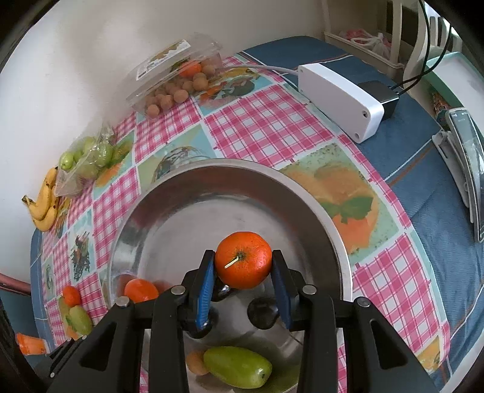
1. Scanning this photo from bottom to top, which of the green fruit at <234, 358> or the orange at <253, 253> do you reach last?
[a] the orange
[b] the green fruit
a
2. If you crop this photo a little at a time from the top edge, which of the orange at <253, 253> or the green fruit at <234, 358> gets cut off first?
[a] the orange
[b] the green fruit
a
